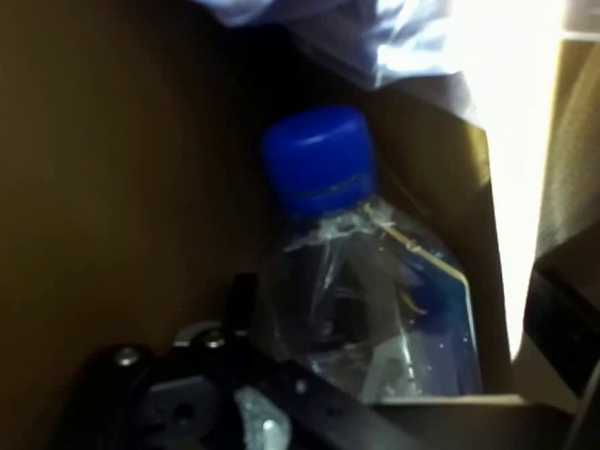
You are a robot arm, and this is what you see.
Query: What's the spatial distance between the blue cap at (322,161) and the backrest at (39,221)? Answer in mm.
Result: about 71 mm
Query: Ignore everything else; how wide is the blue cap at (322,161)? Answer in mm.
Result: about 31 mm
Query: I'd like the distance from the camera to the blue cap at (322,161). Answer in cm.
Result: about 13.4 cm
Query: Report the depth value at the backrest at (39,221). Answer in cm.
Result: about 9.8 cm
